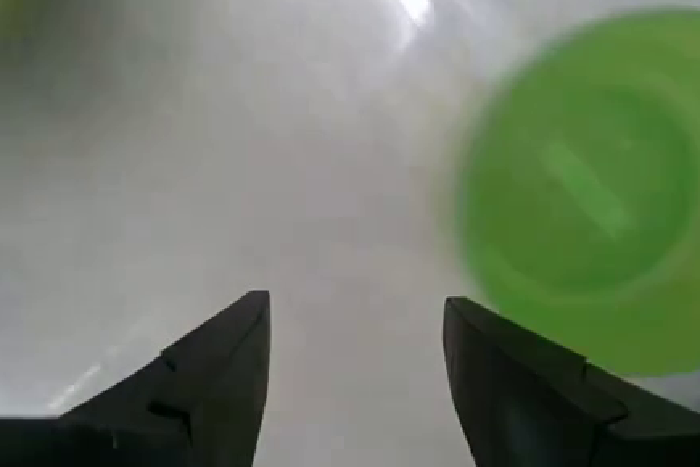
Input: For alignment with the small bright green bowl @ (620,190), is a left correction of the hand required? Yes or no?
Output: no
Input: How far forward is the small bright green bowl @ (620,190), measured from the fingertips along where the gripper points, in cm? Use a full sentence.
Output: The gripper's remaining advance to be level with the small bright green bowl @ (620,190) is 9.5 cm.
